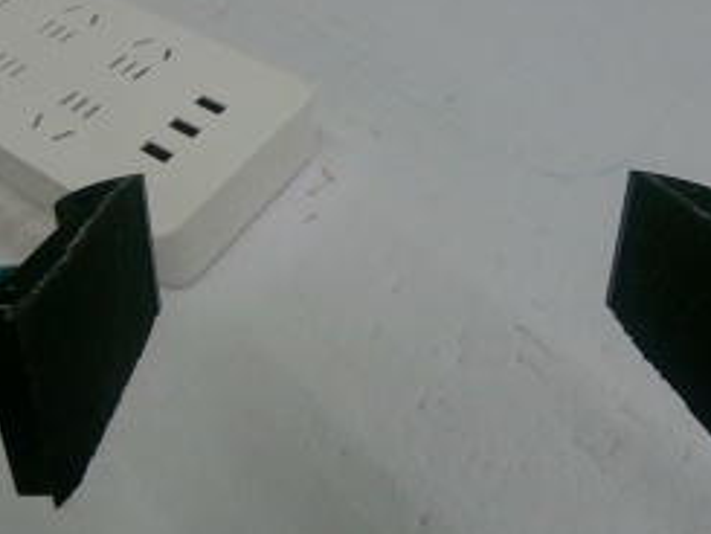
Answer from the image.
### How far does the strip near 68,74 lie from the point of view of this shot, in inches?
9.3 inches

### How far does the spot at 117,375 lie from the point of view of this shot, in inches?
3.8 inches

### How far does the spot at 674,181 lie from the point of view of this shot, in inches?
4.0 inches

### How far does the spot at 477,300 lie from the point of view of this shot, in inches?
8.5 inches

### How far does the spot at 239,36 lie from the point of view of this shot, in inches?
11.7 inches

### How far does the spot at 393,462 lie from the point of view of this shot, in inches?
7.3 inches

